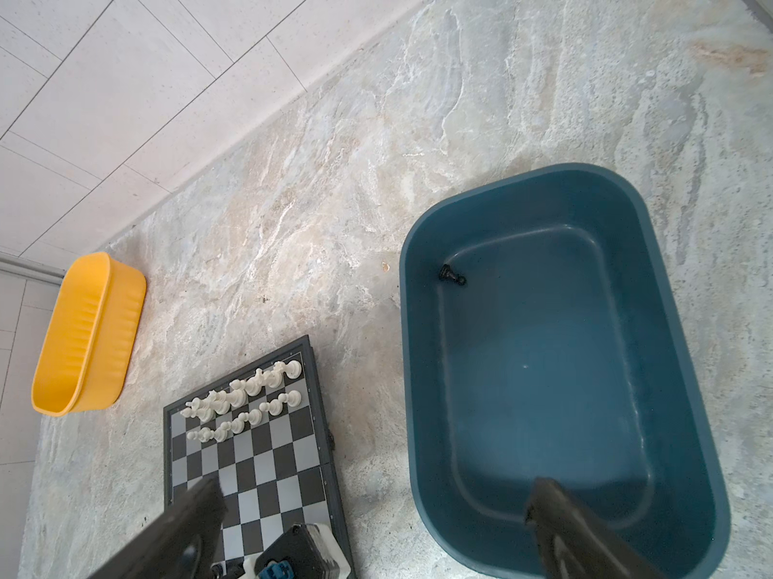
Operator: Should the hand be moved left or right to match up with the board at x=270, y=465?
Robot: Left.
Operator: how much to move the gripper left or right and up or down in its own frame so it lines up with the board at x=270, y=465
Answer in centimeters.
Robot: Aligning the claw with the board at x=270, y=465 in the gripper's frame takes 10.5 centimeters to the left and 19.8 centimeters down.
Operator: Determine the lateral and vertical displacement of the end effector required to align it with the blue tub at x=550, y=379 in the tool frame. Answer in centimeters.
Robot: You'd move 14.3 centimeters to the right and 7.3 centimeters down.
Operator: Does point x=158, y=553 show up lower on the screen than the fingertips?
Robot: Yes.
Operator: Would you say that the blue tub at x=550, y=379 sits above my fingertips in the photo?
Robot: Yes.
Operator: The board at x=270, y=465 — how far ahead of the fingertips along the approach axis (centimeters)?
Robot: 17.5 centimeters in the pointing direction.
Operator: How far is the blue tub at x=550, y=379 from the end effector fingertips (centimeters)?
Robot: Looks like 21.6 centimeters.
